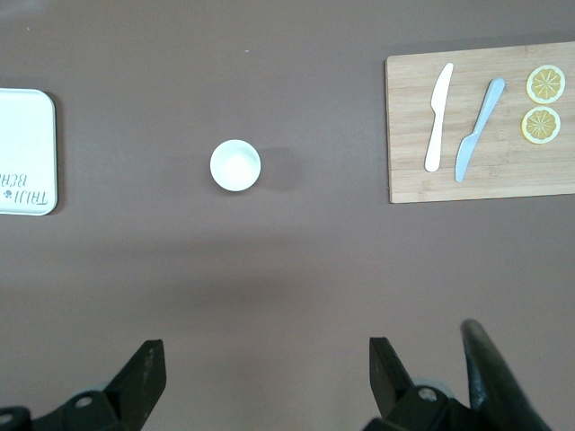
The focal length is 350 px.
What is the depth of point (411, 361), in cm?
61.1
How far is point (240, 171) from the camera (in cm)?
55.2
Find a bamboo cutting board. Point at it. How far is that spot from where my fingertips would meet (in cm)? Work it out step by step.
Where the fingertips would meet: pixel (266, 343), depth ≈ 16.4 cm
Bamboo cutting board: pixel (509, 166), depth ≈ 56.3 cm
Ahead = object depth - fingertip depth = 56.3 - 16.4 = 39.9 cm
Right of the fingertips ≈ 37.1 cm
Down from the fingertips ≈ -14.2 cm
Distance = √(ahead² + right² + down²) = √(39.9² + 37.1² + (-14.2)²) = 56.3 cm
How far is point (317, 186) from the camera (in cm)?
59.6
